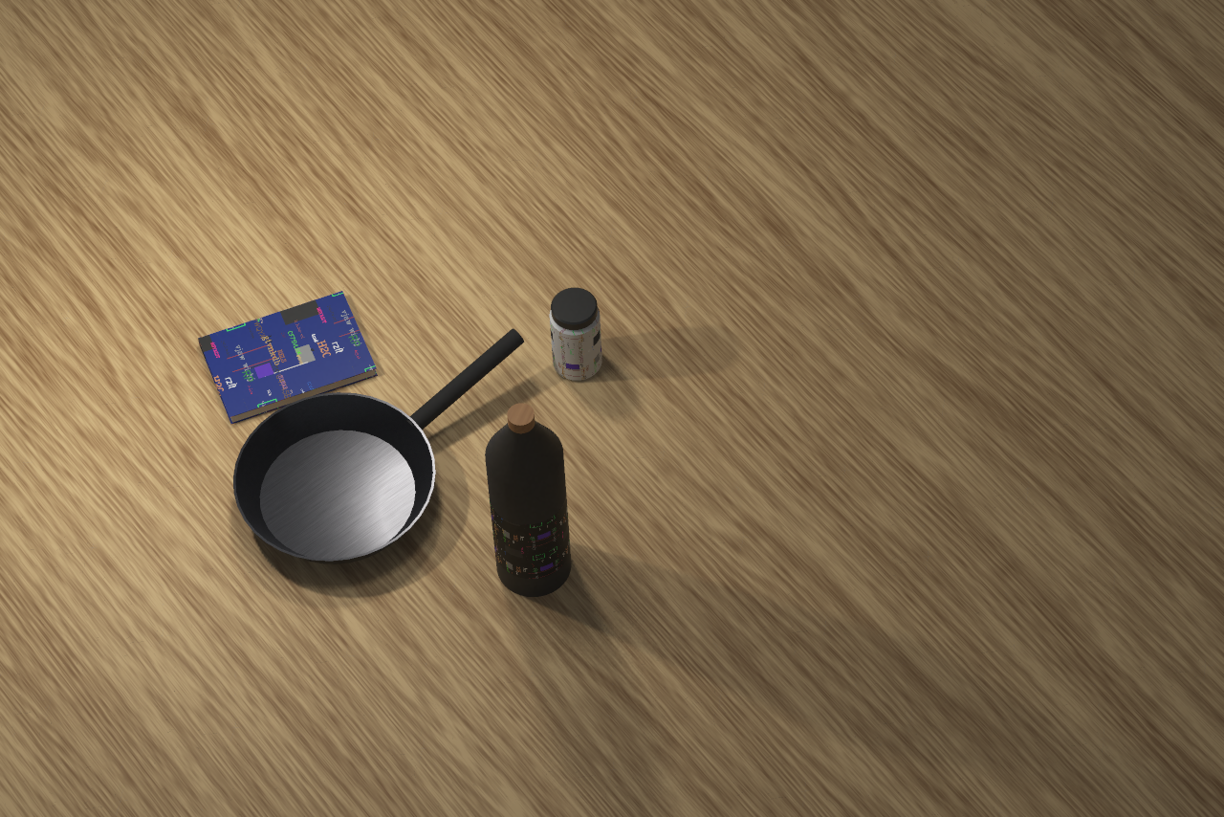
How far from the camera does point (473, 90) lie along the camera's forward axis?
4386mm

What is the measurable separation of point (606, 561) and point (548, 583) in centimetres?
8.4

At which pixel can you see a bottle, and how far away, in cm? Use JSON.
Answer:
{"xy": [528, 505], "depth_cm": 378.1}

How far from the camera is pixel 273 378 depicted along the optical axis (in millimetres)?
4112

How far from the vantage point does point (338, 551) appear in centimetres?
398.0

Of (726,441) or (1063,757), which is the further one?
(726,441)

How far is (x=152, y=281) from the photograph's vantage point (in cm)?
422.1

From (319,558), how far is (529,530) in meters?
0.295

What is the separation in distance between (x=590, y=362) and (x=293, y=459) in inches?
14.86

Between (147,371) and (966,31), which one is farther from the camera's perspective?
(966,31)

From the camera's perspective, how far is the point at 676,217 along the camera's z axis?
4.256 m

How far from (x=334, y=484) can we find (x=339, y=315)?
243 millimetres

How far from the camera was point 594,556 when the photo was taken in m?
3.971

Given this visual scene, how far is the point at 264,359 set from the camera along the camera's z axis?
4.129 meters

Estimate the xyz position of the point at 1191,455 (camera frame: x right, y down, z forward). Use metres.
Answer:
(0.691, 0.057, 4.028)

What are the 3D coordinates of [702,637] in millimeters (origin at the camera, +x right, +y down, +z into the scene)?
(105, 265, 3903)

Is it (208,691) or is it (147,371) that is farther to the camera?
(147,371)

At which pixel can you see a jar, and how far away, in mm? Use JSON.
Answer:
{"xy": [576, 334], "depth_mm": 4033}

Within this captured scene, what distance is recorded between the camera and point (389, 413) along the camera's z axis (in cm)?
405.1
